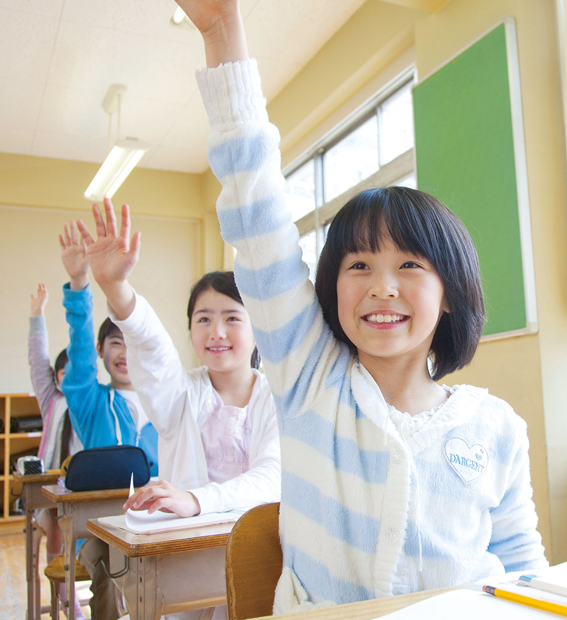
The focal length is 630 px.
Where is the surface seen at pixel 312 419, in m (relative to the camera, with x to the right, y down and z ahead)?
(0.04, 0.15, 0.88)

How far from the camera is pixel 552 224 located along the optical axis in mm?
2649

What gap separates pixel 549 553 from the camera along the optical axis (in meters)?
2.47

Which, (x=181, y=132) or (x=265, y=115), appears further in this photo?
(x=181, y=132)

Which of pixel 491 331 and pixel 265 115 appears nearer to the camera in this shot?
pixel 265 115

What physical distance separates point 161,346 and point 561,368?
179 cm

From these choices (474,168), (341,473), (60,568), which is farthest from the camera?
(474,168)

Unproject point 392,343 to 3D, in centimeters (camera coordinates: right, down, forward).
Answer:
(15, 5, 89)

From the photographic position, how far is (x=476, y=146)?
292 centimetres

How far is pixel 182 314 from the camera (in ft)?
22.4

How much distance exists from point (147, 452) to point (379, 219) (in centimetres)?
197

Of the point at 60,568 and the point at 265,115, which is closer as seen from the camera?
the point at 265,115

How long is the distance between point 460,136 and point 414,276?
93.0 inches

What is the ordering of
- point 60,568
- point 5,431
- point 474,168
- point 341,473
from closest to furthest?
point 341,473 < point 60,568 < point 474,168 < point 5,431

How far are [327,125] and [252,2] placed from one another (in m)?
1.10

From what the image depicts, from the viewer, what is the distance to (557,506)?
250 centimetres

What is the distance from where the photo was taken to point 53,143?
5961mm

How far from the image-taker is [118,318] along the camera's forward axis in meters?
1.50

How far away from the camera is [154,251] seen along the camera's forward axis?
6820mm

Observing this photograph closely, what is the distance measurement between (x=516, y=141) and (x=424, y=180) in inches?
26.7

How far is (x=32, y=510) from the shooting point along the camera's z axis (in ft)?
9.43

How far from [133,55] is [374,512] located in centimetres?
445

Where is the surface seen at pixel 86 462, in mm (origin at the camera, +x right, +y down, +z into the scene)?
(-625, 483, 1997)
